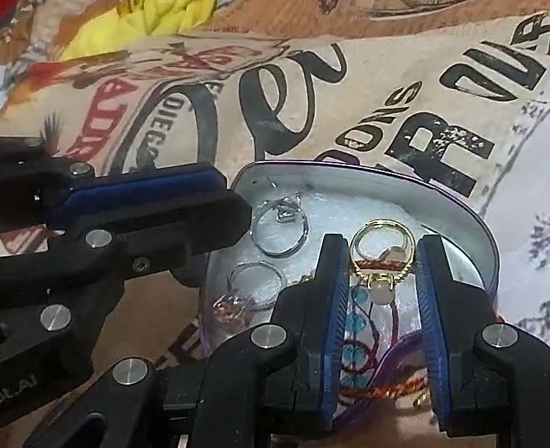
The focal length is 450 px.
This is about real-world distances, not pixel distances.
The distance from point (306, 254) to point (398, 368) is 5.5 centimetres.
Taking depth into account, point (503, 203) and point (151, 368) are 15.2 centimetres apart.
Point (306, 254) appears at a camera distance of 16.1 centimetres.
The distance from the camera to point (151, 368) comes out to 8.0 centimetres.
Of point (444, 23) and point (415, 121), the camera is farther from point (444, 23).
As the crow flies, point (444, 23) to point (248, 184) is 26.1 centimetres.
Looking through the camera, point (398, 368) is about 12.3 centimetres away.
